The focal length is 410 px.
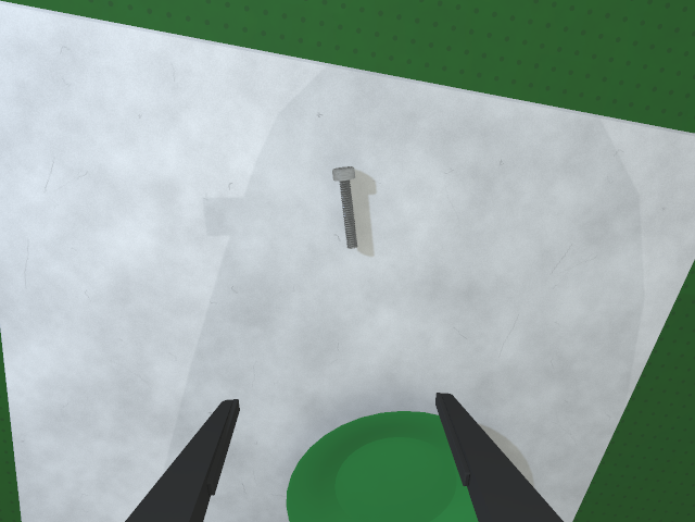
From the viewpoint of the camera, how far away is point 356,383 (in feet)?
1.121

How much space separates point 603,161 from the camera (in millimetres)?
286

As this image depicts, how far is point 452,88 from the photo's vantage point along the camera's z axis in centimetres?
27.0

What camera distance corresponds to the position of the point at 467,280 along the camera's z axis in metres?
0.313

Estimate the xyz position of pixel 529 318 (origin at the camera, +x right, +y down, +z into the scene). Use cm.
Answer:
(14.3, 4.5, 32.5)

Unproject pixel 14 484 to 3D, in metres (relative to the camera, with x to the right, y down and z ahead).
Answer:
(-1.151, 0.771, 1.423)

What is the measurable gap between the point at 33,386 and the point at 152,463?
11.8 cm

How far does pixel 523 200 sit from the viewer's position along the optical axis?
29.4cm

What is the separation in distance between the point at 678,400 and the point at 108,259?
5.587 feet

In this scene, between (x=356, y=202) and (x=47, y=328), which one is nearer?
(x=356, y=202)

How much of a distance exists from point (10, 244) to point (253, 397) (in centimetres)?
21.4

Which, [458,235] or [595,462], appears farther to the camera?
[595,462]

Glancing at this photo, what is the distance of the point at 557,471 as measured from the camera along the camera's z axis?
14.78 inches

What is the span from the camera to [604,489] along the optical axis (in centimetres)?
147.1

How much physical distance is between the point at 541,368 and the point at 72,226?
0.377 metres

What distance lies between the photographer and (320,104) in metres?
0.272

